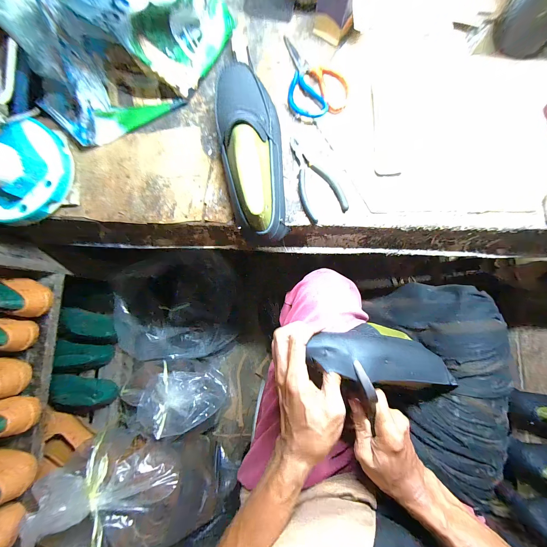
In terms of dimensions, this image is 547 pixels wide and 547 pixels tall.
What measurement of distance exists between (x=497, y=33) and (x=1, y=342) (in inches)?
42.45

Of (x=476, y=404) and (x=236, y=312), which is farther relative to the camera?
(x=236, y=312)

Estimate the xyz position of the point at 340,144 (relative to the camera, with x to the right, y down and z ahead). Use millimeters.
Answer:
(115, -221, 402)

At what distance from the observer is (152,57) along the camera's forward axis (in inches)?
14.29

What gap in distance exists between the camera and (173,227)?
0.419 meters

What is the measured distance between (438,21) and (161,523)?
3.929ft

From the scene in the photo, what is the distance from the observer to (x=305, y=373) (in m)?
0.279

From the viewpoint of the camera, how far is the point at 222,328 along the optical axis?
0.832 metres

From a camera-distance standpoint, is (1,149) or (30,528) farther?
(30,528)

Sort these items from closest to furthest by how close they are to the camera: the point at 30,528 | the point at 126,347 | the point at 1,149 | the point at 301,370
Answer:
1. the point at 301,370
2. the point at 1,149
3. the point at 30,528
4. the point at 126,347

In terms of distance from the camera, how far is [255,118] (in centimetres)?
34.0

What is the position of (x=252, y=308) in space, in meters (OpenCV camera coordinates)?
(-0.076, 0.129, 0.860)

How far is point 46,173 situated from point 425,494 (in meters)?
0.717

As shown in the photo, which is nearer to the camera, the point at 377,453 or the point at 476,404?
the point at 377,453

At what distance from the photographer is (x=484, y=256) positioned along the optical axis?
1.358 ft

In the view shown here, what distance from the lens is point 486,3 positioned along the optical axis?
1.300ft

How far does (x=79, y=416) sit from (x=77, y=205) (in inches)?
27.56

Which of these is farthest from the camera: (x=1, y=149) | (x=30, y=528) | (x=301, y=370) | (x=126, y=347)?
(x=126, y=347)

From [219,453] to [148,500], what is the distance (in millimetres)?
267

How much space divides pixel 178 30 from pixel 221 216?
0.298m

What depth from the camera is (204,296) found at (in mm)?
831

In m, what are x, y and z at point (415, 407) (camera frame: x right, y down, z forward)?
(0.238, 0.224, 0.393)

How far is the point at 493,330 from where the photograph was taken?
37.6 centimetres
